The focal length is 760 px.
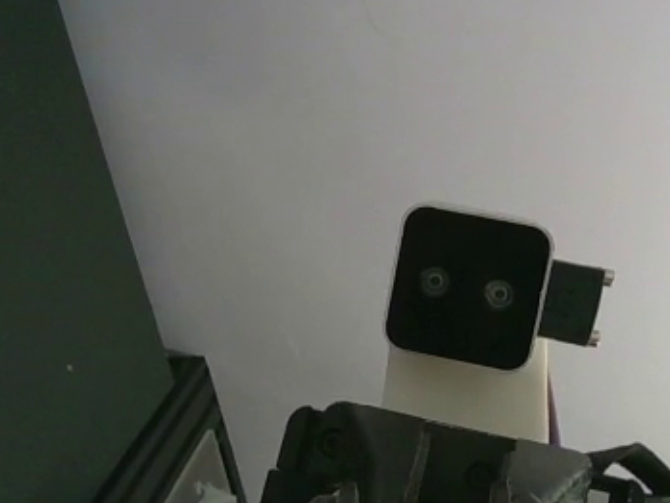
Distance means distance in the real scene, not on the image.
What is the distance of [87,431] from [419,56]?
0.35m

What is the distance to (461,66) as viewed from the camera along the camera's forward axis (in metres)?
0.55

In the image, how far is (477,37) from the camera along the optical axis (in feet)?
1.76

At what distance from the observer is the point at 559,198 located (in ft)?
1.89

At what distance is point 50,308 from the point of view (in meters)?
0.50

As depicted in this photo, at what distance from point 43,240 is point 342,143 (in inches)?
8.89

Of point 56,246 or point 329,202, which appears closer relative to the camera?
point 56,246

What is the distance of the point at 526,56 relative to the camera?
535 mm

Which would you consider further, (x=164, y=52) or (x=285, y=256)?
(x=285, y=256)

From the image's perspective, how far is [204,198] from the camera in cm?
63.8

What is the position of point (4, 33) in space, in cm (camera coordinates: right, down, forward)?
(-19.5, -12.9, 47.5)

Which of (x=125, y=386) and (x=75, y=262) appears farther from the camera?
(x=125, y=386)

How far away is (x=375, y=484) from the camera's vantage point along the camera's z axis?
14.6cm

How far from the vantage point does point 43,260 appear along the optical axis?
49.6cm

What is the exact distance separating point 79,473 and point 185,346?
0.20 meters

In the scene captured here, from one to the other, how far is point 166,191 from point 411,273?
1.527 feet

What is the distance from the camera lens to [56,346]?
1.652 feet

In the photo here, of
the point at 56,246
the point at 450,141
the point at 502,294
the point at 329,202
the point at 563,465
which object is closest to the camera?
the point at 563,465

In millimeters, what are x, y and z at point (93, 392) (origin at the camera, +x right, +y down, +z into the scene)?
(-165, 98, 539)

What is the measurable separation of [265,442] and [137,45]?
382 mm

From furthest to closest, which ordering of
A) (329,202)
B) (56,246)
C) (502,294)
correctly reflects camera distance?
1. (329,202)
2. (56,246)
3. (502,294)

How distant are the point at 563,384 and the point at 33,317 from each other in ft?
1.40

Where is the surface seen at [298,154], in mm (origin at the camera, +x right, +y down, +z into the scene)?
(-27, -76, 604)
